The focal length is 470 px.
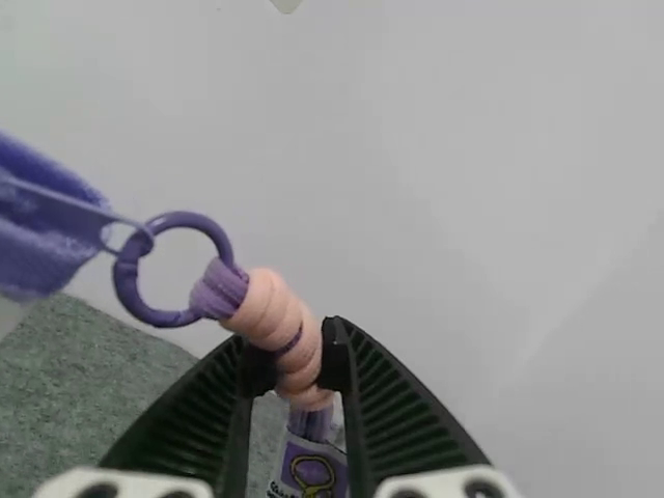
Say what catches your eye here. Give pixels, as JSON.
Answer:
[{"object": "purple ring", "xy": [167, 270]}, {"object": "pink charm", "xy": [281, 336]}]

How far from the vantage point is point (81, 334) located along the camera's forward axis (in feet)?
1.32

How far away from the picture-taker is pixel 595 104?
510 millimetres

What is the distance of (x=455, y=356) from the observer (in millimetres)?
588

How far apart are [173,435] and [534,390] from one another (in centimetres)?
55.6

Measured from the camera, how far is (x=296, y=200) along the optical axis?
46.6cm

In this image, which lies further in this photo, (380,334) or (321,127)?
(380,334)

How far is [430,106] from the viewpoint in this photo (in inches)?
18.66

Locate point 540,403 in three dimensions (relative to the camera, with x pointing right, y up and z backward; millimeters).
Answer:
(232, -180, -551)

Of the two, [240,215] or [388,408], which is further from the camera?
[240,215]

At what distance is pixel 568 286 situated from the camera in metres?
0.58

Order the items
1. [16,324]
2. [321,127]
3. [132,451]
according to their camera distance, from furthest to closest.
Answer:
[321,127] → [16,324] → [132,451]

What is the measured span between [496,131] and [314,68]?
0.21 meters

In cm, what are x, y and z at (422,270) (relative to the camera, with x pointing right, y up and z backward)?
(9.3, -2.4, -53.8)

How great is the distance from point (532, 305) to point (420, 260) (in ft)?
0.53

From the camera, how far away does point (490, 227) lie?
21.34 inches

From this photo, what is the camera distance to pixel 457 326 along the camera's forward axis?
57.7 cm

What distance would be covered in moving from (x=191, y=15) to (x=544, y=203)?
41.5 cm
